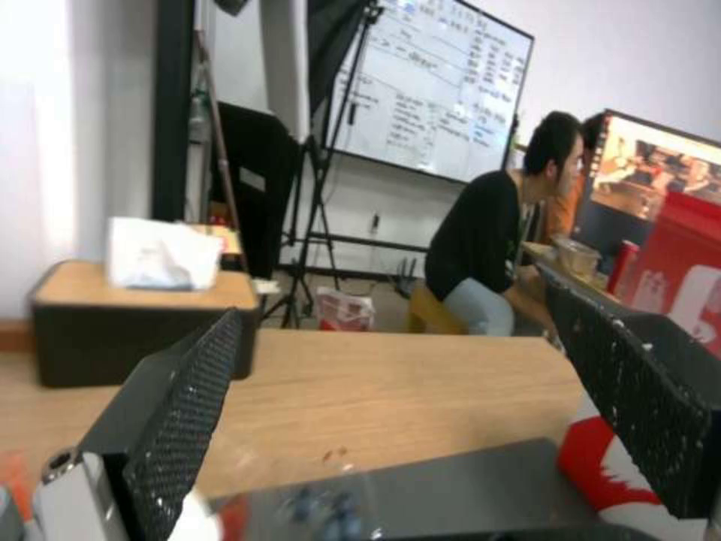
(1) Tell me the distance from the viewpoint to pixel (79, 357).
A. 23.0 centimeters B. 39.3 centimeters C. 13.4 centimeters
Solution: B. 39.3 centimeters
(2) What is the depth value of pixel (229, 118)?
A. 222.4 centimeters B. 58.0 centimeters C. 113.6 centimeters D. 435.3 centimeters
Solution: A. 222.4 centimeters
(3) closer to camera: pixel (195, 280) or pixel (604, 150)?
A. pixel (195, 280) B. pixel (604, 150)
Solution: A. pixel (195, 280)
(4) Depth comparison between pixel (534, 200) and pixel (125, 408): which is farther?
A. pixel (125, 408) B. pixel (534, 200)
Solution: B. pixel (534, 200)
